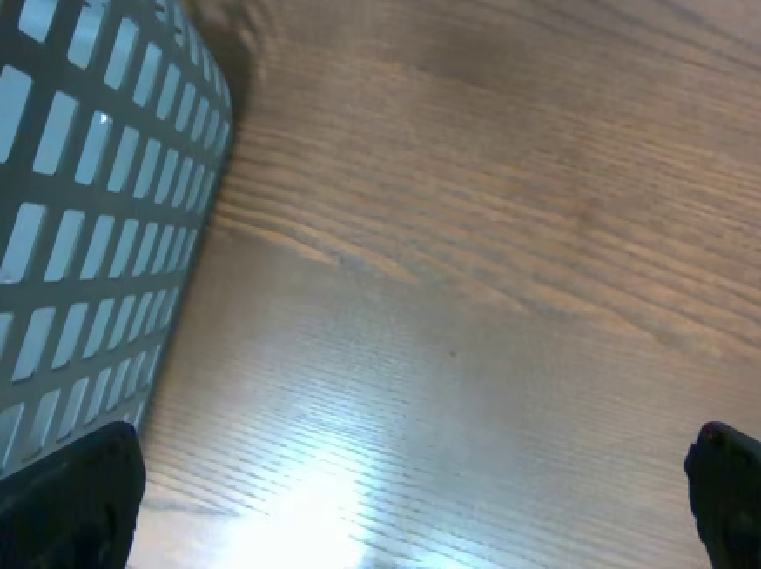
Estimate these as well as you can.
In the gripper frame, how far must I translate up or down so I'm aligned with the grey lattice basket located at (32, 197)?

That's 1.0 cm up, gripper frame.

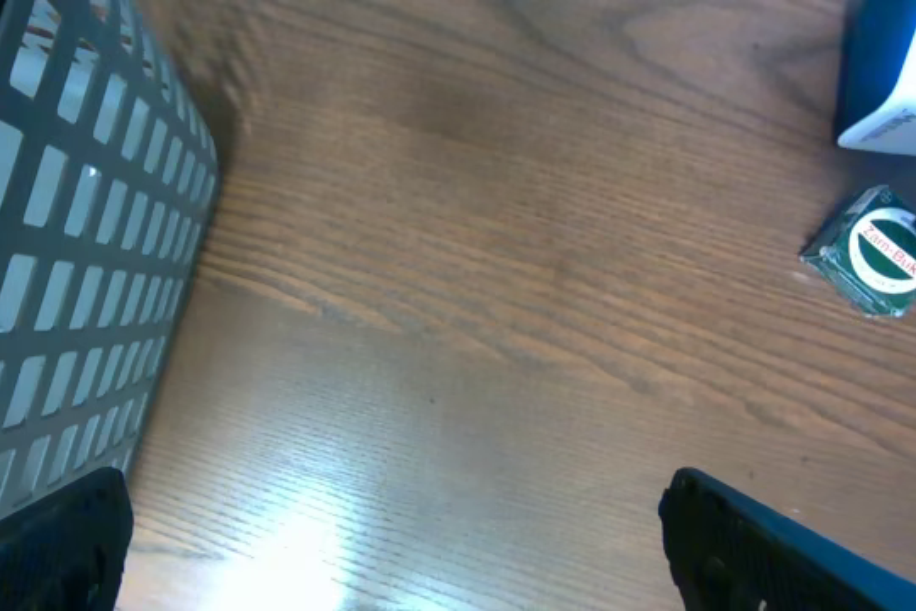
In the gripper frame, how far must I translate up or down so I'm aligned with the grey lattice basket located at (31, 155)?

That's 4.0 cm up, gripper frame.

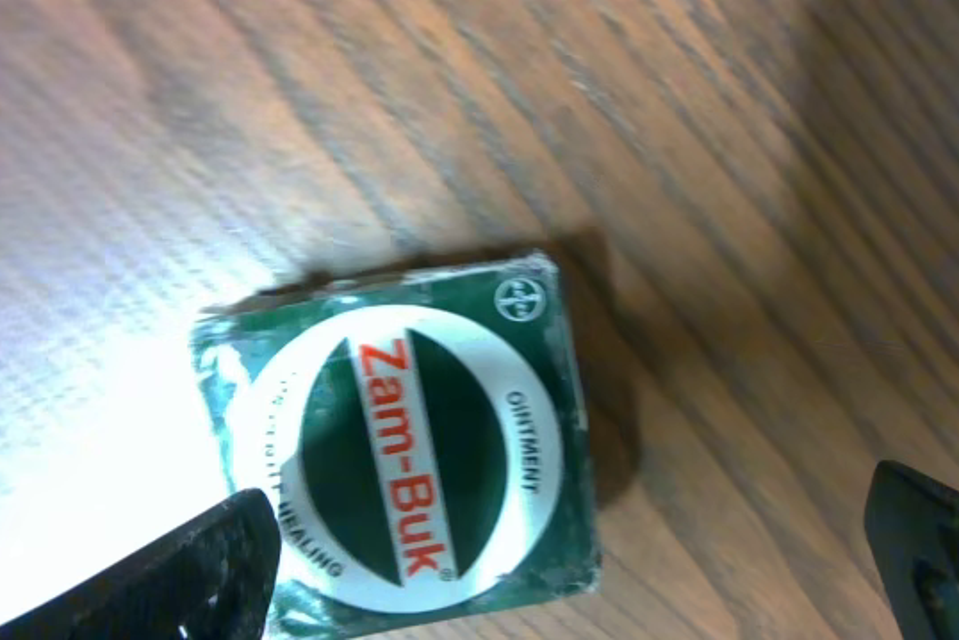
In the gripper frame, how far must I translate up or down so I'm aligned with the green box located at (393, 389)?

That's 2.0 cm up, gripper frame.

